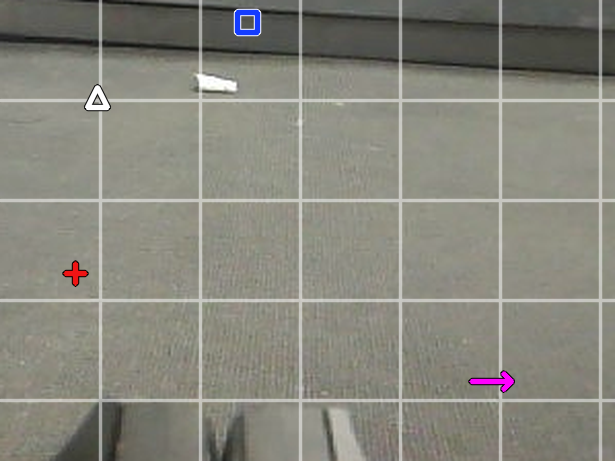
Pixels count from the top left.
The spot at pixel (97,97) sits 81 centimeters from the camera.
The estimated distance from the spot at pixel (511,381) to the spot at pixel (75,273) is 21 centimeters.
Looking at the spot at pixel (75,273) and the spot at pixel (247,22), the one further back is the spot at pixel (247,22).
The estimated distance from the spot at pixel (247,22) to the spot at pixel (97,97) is 21 centimeters.
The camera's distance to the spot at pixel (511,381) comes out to 43 centimeters.
